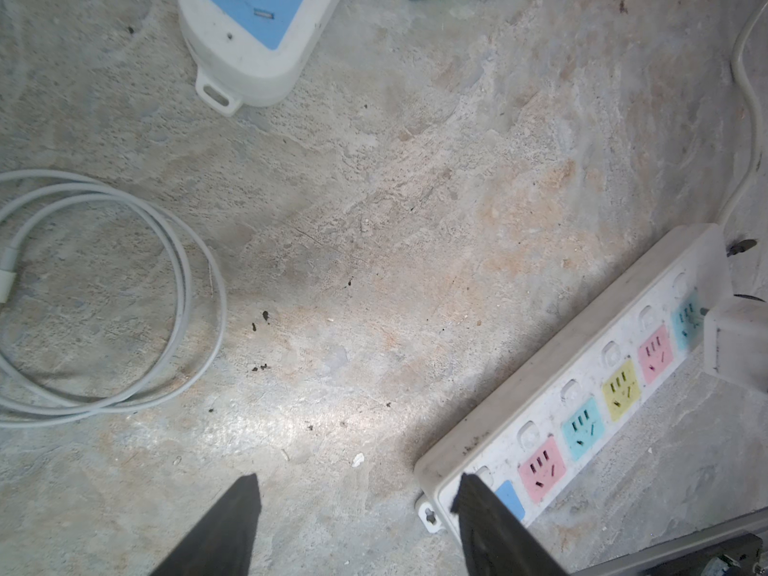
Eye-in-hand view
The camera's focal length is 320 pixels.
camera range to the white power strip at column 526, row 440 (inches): 8
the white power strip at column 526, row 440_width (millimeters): 85
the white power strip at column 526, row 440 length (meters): 0.31
